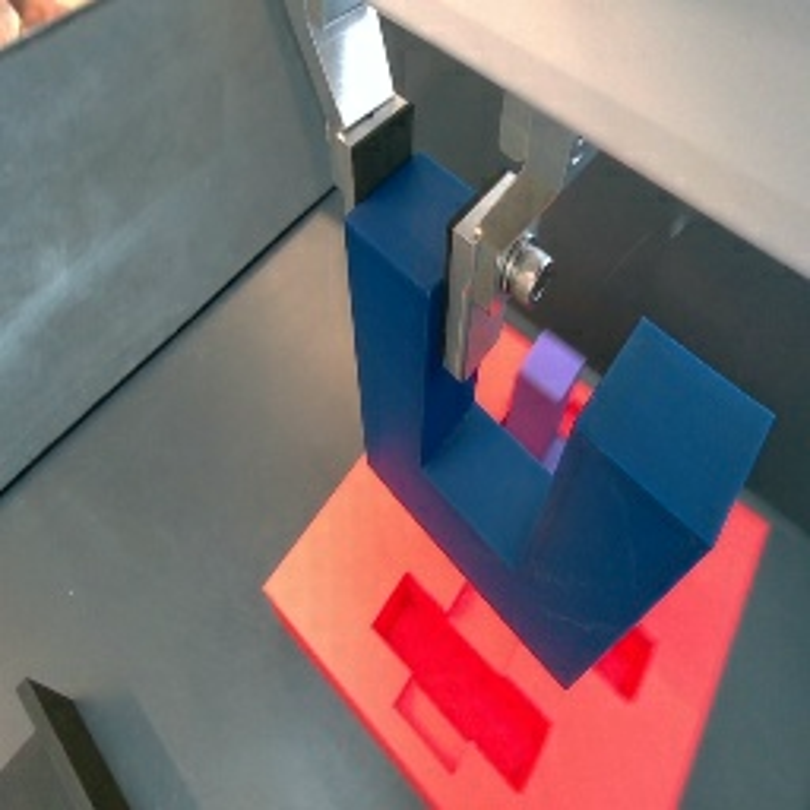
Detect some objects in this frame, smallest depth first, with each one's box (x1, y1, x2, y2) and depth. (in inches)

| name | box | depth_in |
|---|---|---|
| purple block | [506, 332, 585, 468] | 11.9 |
| red board with cutouts | [266, 332, 769, 810] | 12.6 |

